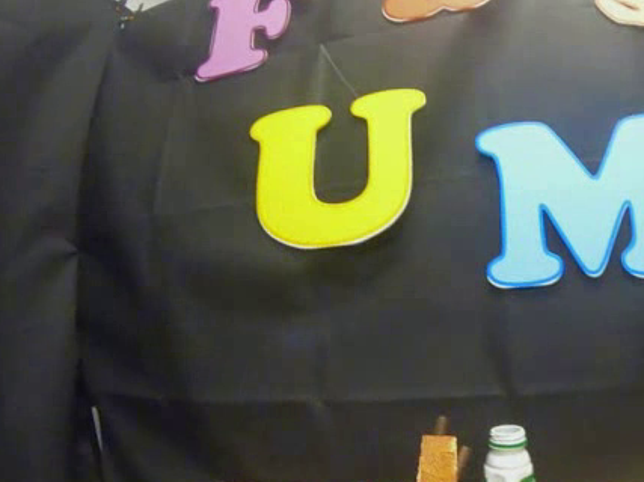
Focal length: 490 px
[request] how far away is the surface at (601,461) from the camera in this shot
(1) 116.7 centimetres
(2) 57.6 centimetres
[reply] (2)
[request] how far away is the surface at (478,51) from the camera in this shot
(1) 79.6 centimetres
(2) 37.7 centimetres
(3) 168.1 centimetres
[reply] (1)
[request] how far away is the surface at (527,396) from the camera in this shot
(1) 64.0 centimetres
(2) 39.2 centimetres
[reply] (1)
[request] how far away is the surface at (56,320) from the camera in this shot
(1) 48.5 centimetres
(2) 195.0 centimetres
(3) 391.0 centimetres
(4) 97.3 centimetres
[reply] (4)
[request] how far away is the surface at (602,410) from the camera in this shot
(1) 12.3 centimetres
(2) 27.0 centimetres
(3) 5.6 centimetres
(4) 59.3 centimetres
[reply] (4)
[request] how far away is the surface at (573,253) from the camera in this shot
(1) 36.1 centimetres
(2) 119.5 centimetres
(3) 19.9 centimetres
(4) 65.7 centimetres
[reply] (4)
